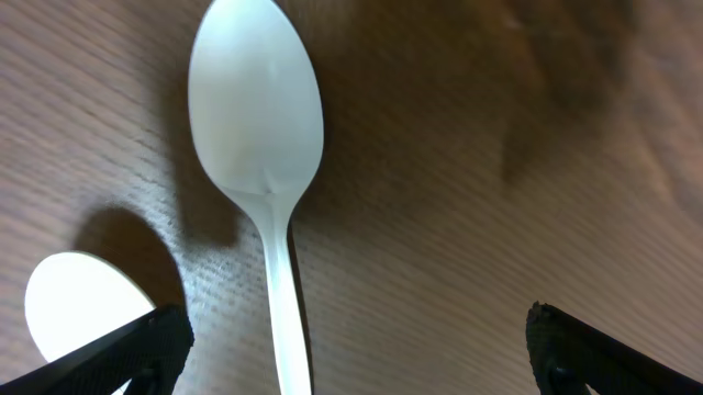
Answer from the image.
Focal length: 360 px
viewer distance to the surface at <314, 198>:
117 mm
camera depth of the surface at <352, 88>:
107 mm
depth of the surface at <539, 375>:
88 mm
